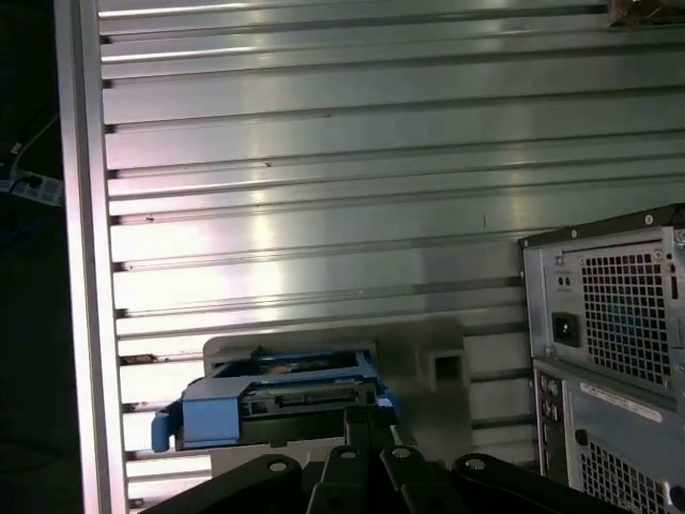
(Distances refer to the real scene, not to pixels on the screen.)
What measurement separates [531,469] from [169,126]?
0.43 m

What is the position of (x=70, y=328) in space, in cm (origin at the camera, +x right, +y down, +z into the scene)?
(-75.1, 18.0, 116.6)

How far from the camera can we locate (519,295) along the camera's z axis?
36.6 centimetres

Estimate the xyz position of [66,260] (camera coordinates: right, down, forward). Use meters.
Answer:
(-0.762, -0.007, 1.170)

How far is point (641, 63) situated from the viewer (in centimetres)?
37.6

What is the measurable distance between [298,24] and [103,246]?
0.845 feet

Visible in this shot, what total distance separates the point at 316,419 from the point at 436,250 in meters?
0.20

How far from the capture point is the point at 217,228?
36.5cm

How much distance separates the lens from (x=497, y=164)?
0.37 m

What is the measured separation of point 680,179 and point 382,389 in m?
0.35

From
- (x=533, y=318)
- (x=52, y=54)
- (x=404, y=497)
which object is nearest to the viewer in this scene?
(x=404, y=497)

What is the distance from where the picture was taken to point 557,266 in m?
0.33

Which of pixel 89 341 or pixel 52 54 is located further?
pixel 52 54

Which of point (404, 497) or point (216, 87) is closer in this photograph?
point (404, 497)

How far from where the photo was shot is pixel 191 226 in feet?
1.20

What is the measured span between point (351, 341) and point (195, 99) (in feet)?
0.82

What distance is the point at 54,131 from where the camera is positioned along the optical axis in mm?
1192

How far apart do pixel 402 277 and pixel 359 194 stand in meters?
0.08

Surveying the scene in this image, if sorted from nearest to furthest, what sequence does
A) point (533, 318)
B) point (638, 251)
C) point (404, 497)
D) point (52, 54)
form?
1. point (404, 497)
2. point (638, 251)
3. point (533, 318)
4. point (52, 54)

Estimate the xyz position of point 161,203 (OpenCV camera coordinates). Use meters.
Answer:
(-0.155, -0.051, 0.365)

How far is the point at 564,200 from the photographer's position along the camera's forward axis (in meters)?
0.37

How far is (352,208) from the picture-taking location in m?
0.37
